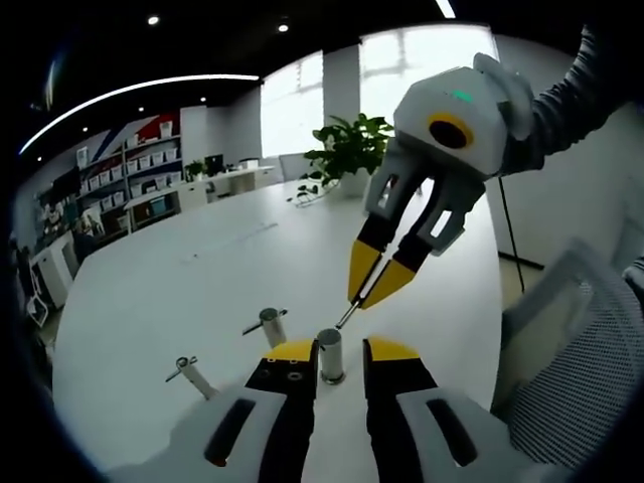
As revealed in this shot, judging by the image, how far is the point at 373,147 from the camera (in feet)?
2.591

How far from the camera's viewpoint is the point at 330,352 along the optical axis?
0.518 ft

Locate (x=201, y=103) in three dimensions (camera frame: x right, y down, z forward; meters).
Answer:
(-3.309, -3.546, 3.581)

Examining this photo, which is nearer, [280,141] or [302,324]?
[302,324]

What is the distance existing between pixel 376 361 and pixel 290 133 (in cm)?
407.0

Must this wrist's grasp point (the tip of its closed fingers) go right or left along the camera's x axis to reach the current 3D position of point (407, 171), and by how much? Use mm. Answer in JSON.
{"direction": "right", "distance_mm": 48}

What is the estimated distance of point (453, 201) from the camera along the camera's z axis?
134mm

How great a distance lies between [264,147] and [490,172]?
470.8cm

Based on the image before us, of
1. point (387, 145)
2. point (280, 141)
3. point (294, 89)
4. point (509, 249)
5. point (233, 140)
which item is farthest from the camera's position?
point (233, 140)

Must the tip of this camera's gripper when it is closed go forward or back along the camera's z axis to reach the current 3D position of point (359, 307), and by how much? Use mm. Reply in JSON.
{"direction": "forward", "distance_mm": 45}

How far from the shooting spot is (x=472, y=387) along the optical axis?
150mm

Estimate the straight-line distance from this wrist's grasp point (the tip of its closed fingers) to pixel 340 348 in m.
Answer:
0.054

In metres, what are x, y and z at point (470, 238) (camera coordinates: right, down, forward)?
(0.356, -0.020, 0.484)

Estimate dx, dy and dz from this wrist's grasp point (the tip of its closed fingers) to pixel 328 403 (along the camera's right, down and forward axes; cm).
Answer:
(-1.0, 8.7, 4.4)

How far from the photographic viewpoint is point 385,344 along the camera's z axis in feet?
0.316

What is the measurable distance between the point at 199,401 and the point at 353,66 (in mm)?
3342

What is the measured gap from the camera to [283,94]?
10.612 feet

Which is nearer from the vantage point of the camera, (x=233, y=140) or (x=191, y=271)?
(x=191, y=271)

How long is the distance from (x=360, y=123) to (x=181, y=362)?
0.917 metres

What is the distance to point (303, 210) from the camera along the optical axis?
2.370 feet

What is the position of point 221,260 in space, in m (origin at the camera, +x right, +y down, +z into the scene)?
(-0.245, 0.029, 0.412)

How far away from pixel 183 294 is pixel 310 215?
45.0cm

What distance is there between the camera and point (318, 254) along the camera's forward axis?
0.430m

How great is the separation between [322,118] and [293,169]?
1.923 metres

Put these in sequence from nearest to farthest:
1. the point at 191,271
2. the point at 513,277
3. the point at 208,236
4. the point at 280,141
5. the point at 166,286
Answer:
the point at 166,286 < the point at 191,271 < the point at 208,236 < the point at 513,277 < the point at 280,141

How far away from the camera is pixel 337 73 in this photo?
7.636ft

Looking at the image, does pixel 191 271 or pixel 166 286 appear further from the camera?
pixel 191 271
